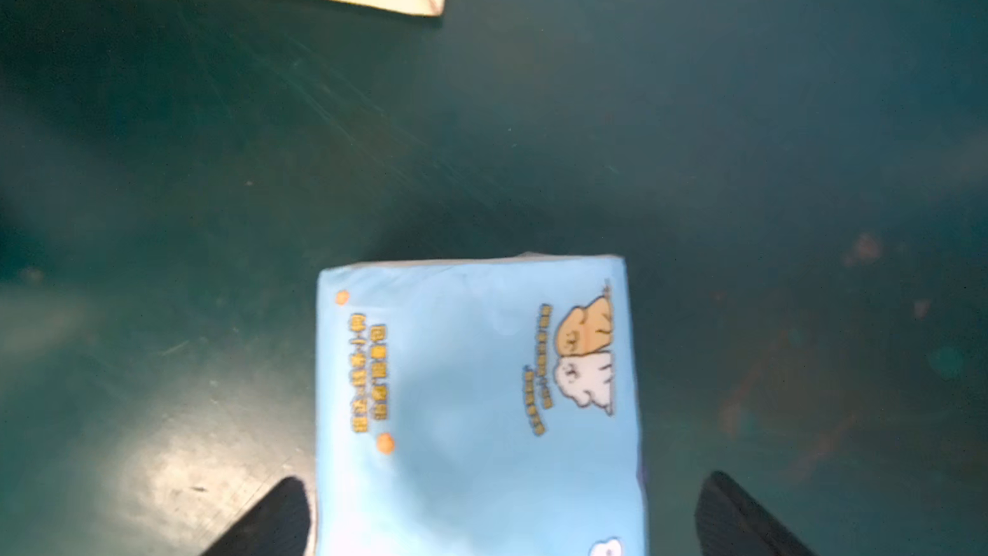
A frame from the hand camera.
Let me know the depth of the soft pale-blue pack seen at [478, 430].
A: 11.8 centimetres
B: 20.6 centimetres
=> A
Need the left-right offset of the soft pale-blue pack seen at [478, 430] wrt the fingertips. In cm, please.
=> 0.4 centimetres left
